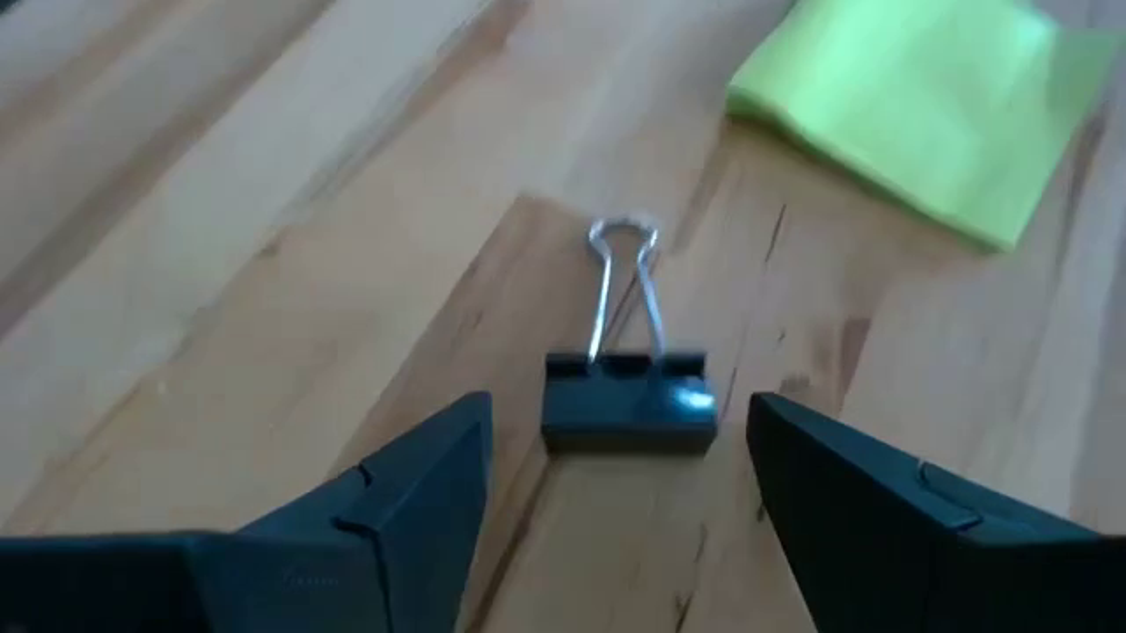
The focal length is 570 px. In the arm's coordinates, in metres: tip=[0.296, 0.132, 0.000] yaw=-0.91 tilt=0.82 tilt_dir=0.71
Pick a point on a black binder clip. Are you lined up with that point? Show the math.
Black binder clip: pixel (628, 403)
Where the gripper would land, going straight down: (629, 415)
Offset right in the image ≈ 0.000 m
Offset up in the image ≈ 0.002 m
Image right, in the arm's axes = (cos(yaw), sin(yaw)) = (cos(-0.91), sin(-0.91)) = (0.614, -0.790)
Image up, in the arm's axes = (-sin(yaw), cos(yaw)) = (0.790, 0.614)
Move = offset right × image right + offset up × image up = 0.000 × (0.614, -0.790) + 0.002 × (0.790, 0.614) = (0.002, 0.001) m
Goal = tip + move = (0.296, 0.132) + (0.002, 0.001) = (0.298, 0.133) m
Distance to move = √(0.002² + 0.001²) = 0.002 m
Lined up (within 0.02 m)? 0.002 < 0.02, so yes
